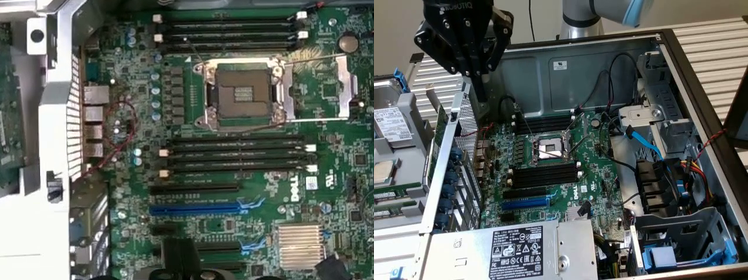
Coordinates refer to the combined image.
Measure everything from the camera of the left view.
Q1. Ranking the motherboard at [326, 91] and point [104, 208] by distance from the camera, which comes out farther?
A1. the motherboard at [326, 91]

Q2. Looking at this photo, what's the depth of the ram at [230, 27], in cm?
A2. 36.0 centimetres

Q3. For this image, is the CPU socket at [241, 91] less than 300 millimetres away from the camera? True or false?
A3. false

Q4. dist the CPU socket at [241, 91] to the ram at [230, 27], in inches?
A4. 2.7 inches

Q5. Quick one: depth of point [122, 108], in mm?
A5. 354 millimetres

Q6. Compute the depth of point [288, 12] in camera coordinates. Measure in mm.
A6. 369 millimetres

